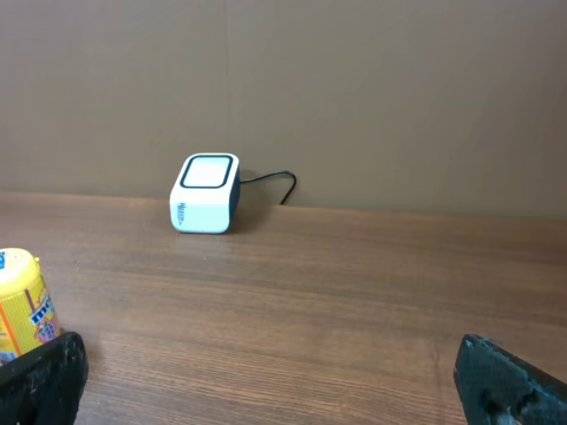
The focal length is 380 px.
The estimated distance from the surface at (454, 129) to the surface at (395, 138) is 8.5 cm.
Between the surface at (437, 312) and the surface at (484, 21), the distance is 39.0 cm.
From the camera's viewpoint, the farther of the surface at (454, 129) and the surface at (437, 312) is the surface at (454, 129).
